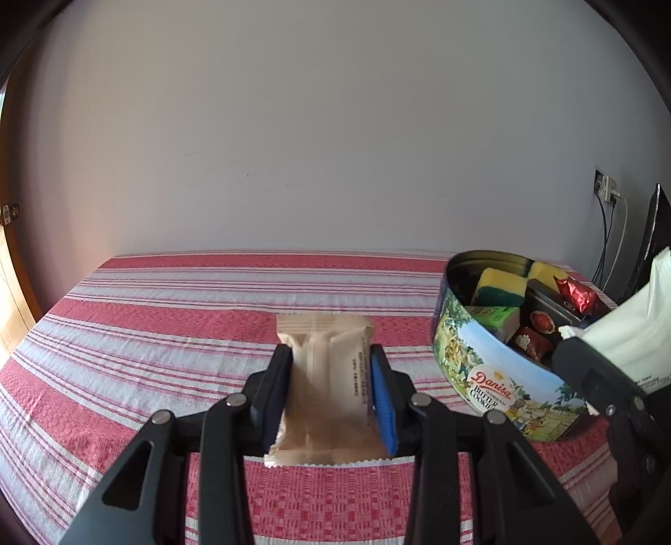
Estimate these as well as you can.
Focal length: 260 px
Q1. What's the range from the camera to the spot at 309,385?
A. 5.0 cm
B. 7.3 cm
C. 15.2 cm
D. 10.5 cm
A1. D. 10.5 cm

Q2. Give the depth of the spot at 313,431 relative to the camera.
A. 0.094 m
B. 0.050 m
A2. A. 0.094 m

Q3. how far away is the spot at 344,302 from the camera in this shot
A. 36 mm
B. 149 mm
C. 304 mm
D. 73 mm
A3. C. 304 mm

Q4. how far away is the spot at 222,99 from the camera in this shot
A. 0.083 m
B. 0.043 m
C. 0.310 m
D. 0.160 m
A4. C. 0.310 m

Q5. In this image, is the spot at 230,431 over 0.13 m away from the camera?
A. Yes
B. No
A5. B. No

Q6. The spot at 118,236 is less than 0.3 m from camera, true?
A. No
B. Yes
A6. A. No

